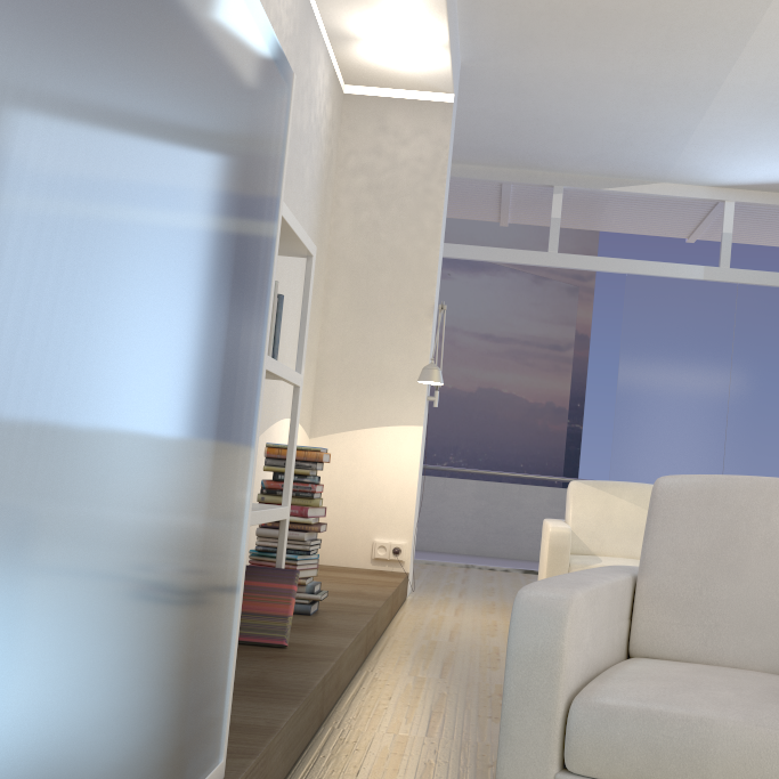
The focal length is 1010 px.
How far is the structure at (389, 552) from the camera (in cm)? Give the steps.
Edges: (372, 549), (407, 552)
Actual size ≈ 22.2 cm
Size in pixels = √((407 - 372)² + (552 - 549)²) = 35 px
Depth = focal length × actual size / size in pixels = 1010 × 22.2 / 35 = 640.6 cm
